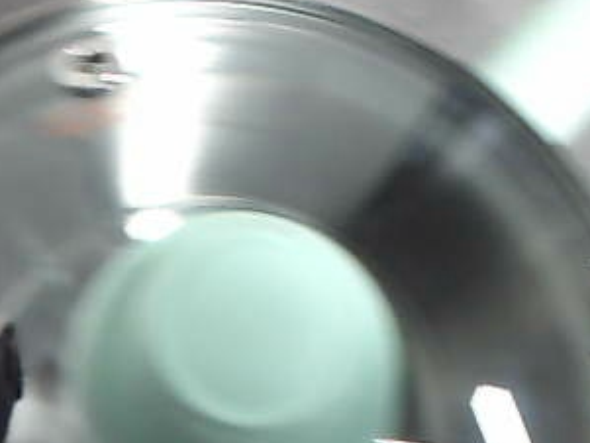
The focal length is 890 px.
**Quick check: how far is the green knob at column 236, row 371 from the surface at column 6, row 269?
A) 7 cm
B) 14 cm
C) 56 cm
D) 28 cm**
A)

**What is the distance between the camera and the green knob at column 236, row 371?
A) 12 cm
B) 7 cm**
A)

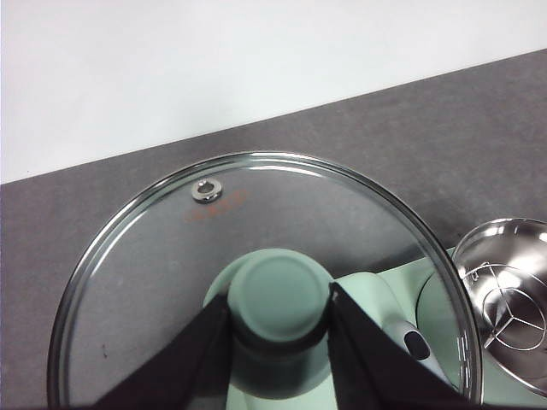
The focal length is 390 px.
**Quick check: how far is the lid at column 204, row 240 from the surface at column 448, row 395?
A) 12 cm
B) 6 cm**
A)

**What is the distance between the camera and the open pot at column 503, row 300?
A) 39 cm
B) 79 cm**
A)

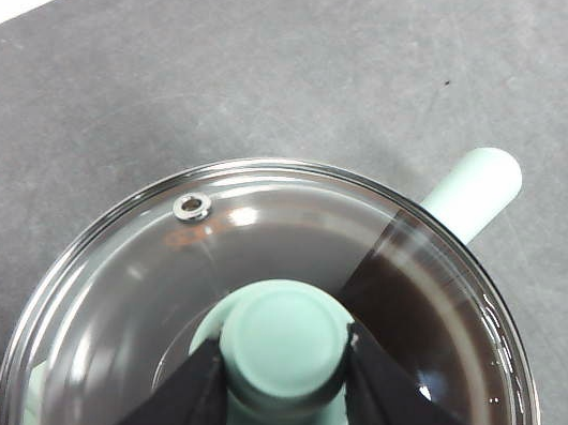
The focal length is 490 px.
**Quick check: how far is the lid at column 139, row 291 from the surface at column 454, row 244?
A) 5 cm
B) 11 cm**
B)

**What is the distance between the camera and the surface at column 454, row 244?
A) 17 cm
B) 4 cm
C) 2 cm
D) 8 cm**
A)

